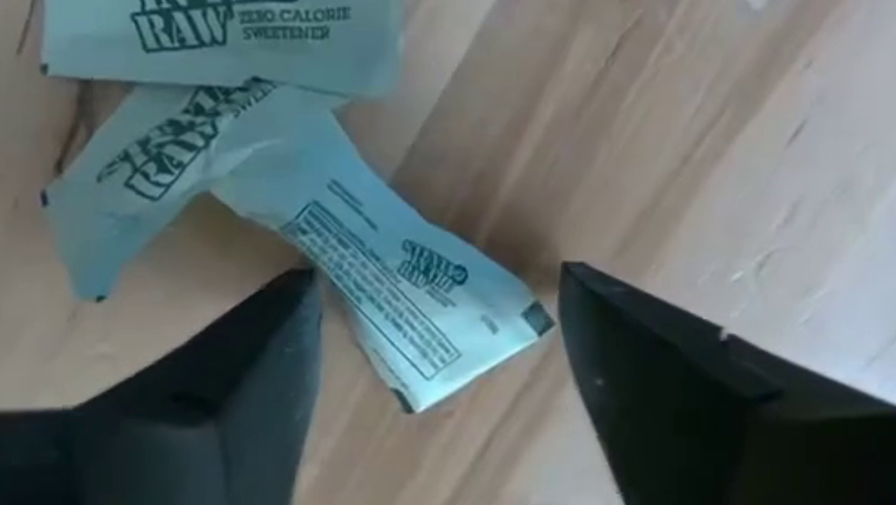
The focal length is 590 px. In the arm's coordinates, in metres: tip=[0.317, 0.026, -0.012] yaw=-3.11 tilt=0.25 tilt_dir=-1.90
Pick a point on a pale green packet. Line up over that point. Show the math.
Pale green packet: pixel (445, 314)
Spot straight below the gripper: (448, 282)
Offset right in the picture ≈ -0.002 m
Offset up in the picture ≈ -0.003 m
Picture right, in the arm's axes = (cos(yaw), sin(yaw)) = (cos(-3.11), sin(-3.11)) = (-1.000, -0.032)
Picture up, in the arm's axes = (-sin(yaw), cos(yaw)) = (0.032, -1.000)
Move = offset right × picture right + offset up × picture up = -0.002 × (-1.000, -0.032) + (-0.003) × (0.032, -1.000) = (0.002, 0.003) m
Target = tip + move = (0.317, 0.026) + (0.002, 0.003) = (0.319, 0.029) m
Distance to move = √(0.002² + 0.003²) = 0.004 m
Lined up before moving (within 0.02 m)? 0.004 < 0.02, so yes
